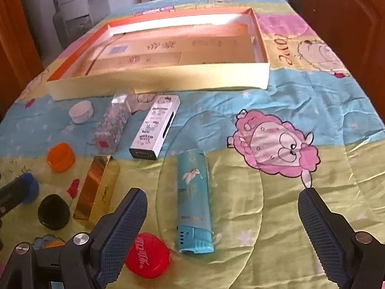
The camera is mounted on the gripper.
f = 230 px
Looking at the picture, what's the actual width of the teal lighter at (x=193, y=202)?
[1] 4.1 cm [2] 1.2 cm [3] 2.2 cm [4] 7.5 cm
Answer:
[3]
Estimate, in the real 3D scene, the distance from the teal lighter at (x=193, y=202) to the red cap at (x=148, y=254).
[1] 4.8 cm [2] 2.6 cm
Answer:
[1]
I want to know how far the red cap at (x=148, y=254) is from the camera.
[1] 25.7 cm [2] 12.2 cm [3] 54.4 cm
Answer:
[2]
